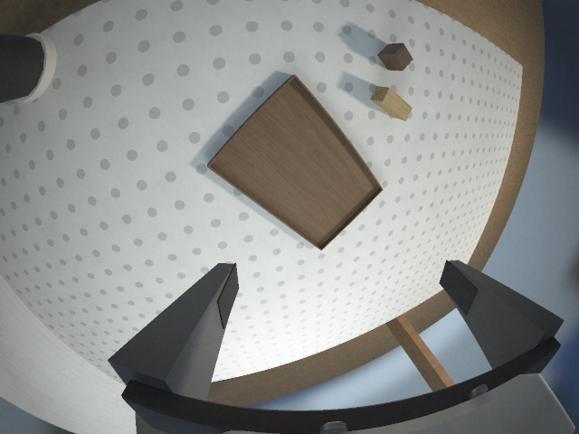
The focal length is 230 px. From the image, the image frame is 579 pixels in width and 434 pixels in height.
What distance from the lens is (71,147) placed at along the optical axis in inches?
7.64

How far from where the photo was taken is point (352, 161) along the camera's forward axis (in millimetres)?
344

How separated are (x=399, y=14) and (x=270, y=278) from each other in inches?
20.04

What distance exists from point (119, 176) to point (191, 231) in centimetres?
13.1

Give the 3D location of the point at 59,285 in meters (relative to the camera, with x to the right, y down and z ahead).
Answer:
(-0.435, 0.129, 0.271)

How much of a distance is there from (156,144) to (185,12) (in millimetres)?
164

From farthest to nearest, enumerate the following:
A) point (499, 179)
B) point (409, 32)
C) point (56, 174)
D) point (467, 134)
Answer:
point (499, 179) → point (467, 134) → point (409, 32) → point (56, 174)

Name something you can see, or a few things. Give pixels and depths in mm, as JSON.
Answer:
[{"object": "tray", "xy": [298, 165], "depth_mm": 319}, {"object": "block", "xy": [391, 102], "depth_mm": 280}]

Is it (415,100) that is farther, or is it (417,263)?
(417,263)

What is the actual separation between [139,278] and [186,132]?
0.255 metres

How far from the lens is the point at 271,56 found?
232 millimetres

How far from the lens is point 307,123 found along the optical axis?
11.40 inches

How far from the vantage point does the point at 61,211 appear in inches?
8.82

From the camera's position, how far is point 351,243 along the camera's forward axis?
447 mm

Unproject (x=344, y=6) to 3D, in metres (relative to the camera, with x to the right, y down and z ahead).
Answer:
(0.073, -0.279, 0.213)

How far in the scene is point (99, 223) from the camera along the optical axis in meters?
0.258

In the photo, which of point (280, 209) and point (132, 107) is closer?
point (132, 107)

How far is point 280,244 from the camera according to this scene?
38.7 centimetres
